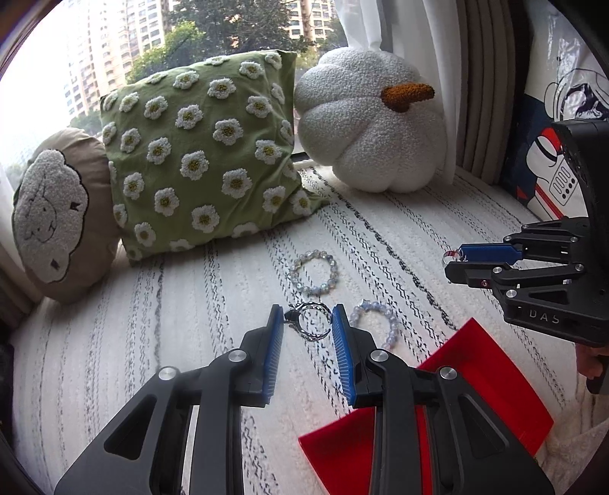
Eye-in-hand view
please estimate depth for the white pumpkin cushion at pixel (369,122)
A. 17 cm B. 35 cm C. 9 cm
B
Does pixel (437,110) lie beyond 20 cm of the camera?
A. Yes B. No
A
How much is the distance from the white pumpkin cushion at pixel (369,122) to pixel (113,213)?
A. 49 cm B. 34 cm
A
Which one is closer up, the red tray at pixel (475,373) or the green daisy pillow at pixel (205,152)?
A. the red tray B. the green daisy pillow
A
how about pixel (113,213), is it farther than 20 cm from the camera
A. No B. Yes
B
